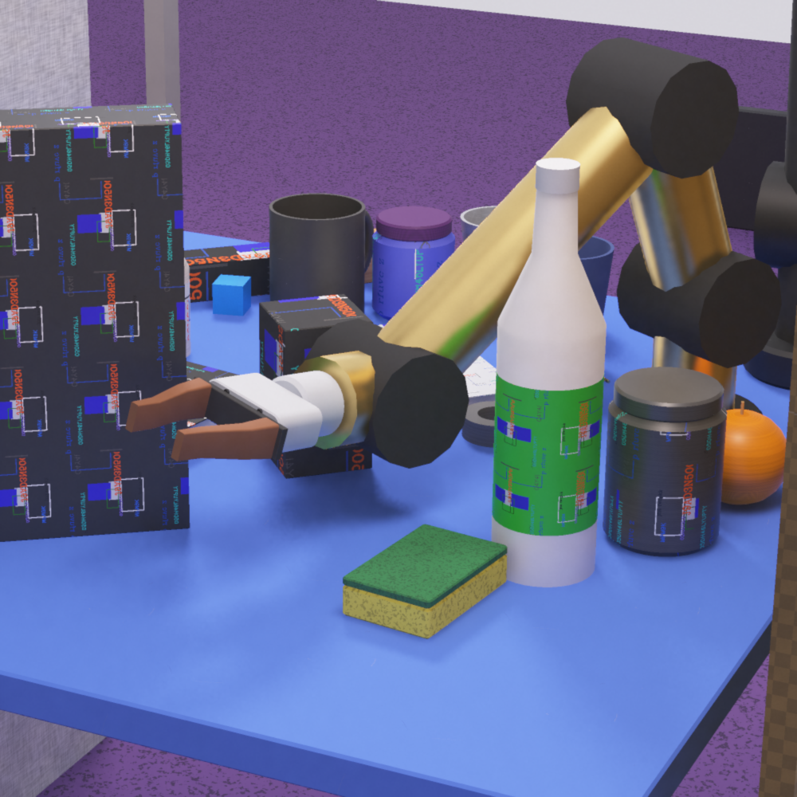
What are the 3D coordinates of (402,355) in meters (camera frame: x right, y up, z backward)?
(0.003, 0.031, -1.703)

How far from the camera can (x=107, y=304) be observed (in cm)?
165.7

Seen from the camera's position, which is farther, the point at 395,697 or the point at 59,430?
the point at 59,430

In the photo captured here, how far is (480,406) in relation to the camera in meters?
1.926

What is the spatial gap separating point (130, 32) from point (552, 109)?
1390 mm

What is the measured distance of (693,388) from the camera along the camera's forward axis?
66.19 inches

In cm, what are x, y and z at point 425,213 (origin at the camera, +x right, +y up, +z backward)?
(2.6, 17.4, -218.1)

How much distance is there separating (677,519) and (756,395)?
1.179 feet

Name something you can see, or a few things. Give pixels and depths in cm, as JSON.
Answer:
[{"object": "block", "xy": [231, 295], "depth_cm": 218.6}]

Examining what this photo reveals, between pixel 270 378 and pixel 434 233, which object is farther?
pixel 434 233

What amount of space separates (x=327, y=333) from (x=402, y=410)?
0.099 meters

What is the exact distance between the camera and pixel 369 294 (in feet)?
7.404

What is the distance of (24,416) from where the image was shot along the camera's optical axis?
1.674 metres

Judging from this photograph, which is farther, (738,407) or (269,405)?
(738,407)

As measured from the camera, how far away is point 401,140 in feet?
17.435

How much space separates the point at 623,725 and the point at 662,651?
0.109m

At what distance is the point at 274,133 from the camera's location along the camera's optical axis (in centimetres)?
536.1

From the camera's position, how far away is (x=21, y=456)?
1.685 meters
